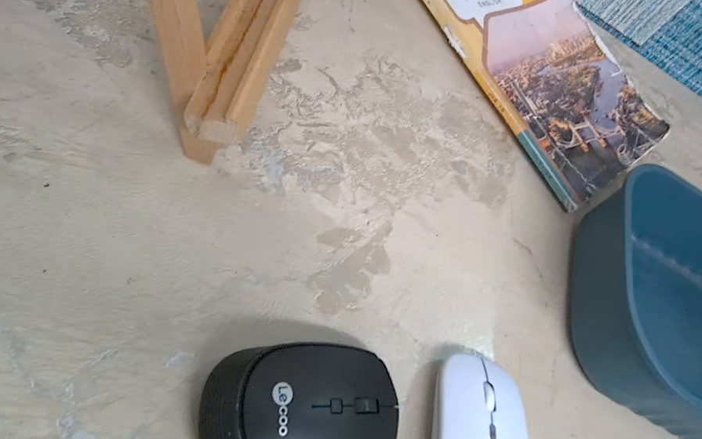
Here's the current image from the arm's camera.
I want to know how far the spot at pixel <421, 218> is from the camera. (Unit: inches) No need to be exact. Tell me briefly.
Roughly 14 inches from the viewpoint.
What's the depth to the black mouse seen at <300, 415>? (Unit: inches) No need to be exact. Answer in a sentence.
It's roughly 9 inches from the lens.
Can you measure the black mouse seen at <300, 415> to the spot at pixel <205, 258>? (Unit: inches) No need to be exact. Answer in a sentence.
I'd say 4 inches.
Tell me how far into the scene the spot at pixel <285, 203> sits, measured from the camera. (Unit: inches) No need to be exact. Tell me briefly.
Approximately 12 inches.
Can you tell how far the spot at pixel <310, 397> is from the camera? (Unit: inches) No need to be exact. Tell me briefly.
Looks like 10 inches.
